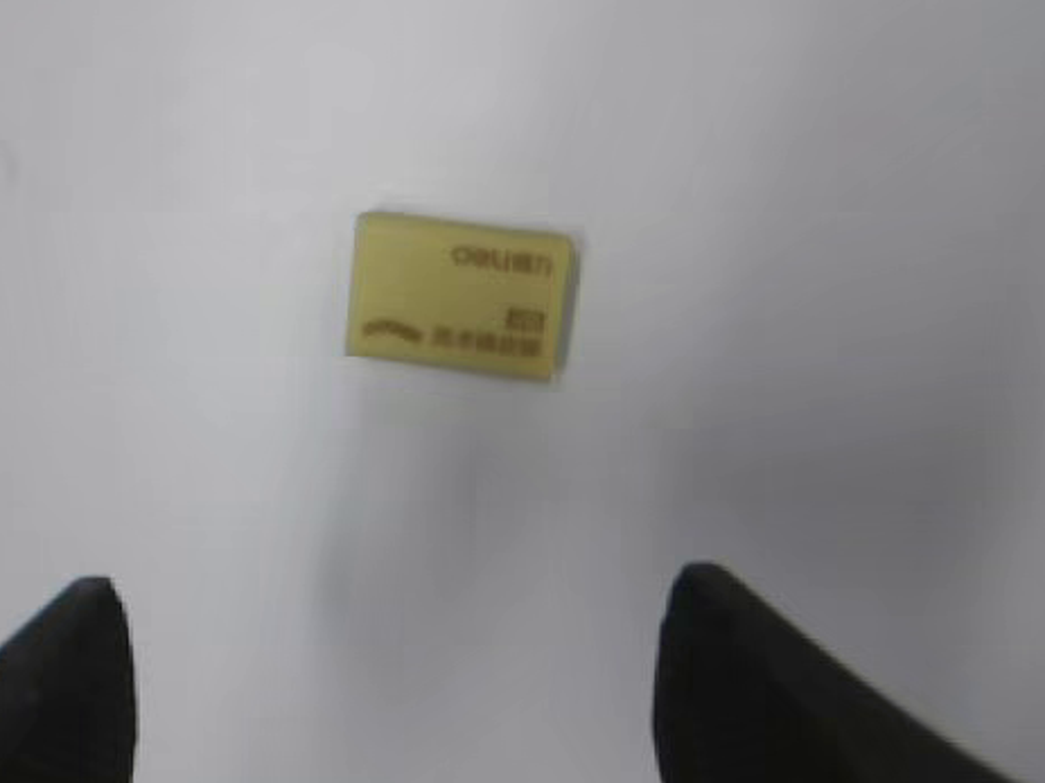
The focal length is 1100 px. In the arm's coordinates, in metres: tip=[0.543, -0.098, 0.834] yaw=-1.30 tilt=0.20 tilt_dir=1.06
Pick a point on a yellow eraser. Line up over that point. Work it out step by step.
Yellow eraser: at (452, 294)
Going straight down, the gripper lands at: (445, 477)
Offset right in the picture ≈ 0.002 m
Offset up in the picture ≈ 0.032 m
Picture right, in the arm's axes = (cos(yaw), sin(yaw)) = (cos(-1.30), sin(-1.30)) = (0.267, -0.964)
Picture up, in the arm's axes = (-sin(yaw), cos(yaw)) = (0.964, 0.267)
Move = offset right × picture right + offset up × picture up = 0.002 × (0.267, -0.964) + 0.032 × (0.964, 0.267) = (0.031, 0.007) m
Target = tip + move = (0.543, -0.098) + (0.031, 0.007) = (0.574, -0.091) m
Length of the move = √(0.031² + 0.007²) = 0.032 m
Lined up before the move (within 0.02 m)? 0.032 ≥ 0.02, so no
